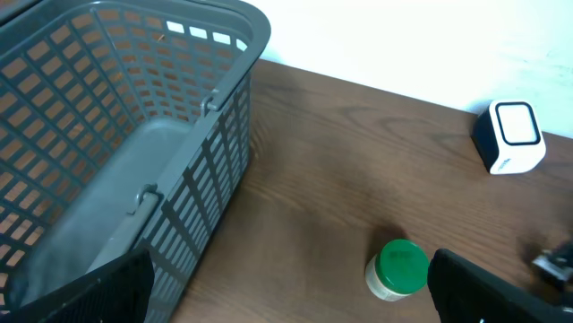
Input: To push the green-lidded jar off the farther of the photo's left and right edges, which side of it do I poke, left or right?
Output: right
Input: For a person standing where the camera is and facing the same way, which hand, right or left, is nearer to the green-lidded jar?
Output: right
